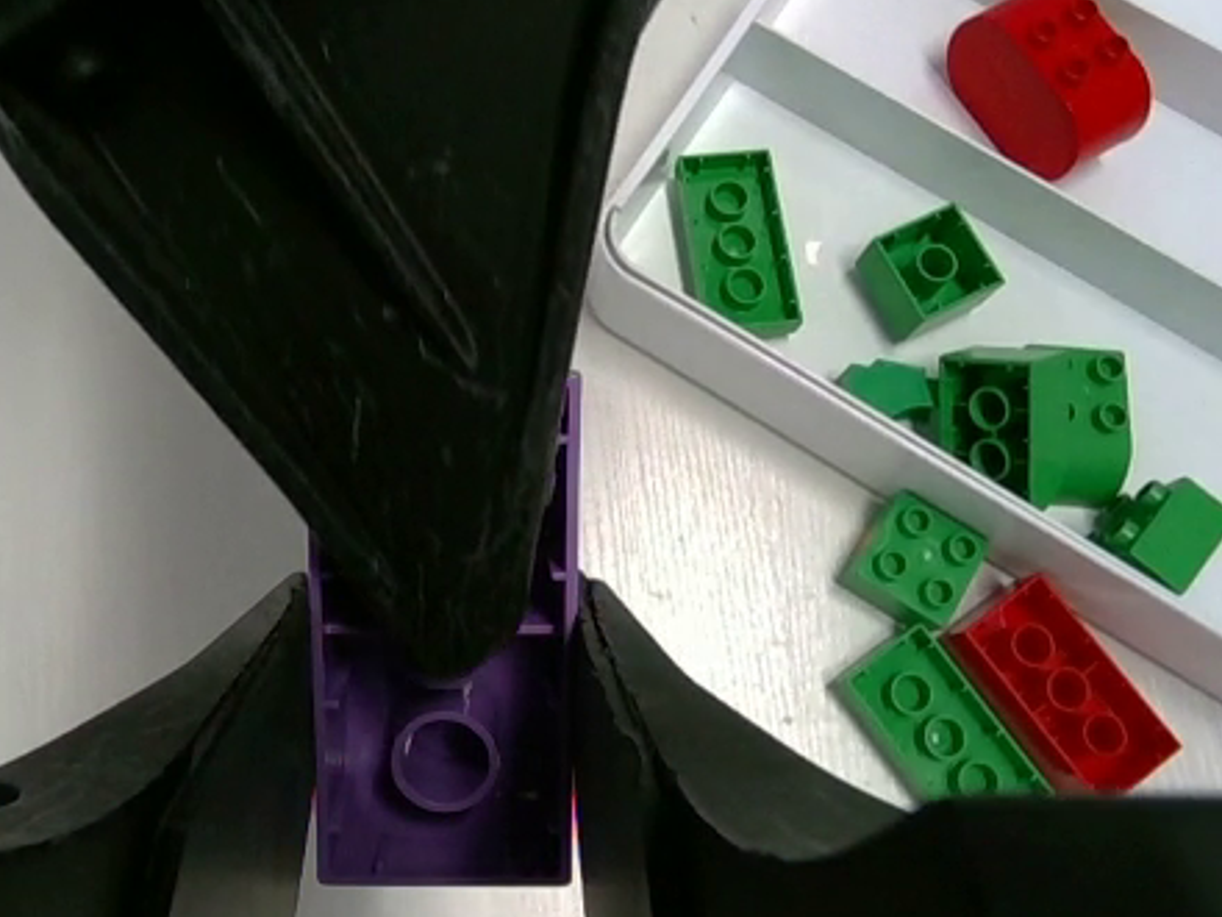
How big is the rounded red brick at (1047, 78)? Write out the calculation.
Actual size: about 5.9 cm
Edges: (998, 4), (1098, 154)
Apparent size = sqrt((1098 - 998)^2 + (154 - 4)^2) = 180 px
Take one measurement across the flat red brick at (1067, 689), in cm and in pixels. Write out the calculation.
Actual size: about 3.6 cm
Edges: (1015, 732), (1110, 655)
Apparent size = sqrt((1110 - 1015)^2 + (732 - 655)^2) = 122 px
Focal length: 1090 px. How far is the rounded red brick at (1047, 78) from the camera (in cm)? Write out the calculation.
Depth = focal length * actual size / apparent size = 1090 * 5.9 / 180 = 35.7 cm
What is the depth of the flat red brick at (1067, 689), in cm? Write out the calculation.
Depth = focal length * actual size / apparent size = 1090 * 3.6 / 122 = 32.2 cm
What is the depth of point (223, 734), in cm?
9.0
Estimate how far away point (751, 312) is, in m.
0.358
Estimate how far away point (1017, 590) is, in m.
0.325
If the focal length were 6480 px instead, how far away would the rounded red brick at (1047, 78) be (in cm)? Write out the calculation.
Depth = focal length * actual size / apparent size = 6480 * 5.9 / 180 = 212.4 cm
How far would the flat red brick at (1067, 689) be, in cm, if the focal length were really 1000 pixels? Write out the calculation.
Depth = focal length * actual size / apparent size = 1000 * 3.6 / 122 = 29.5 cm
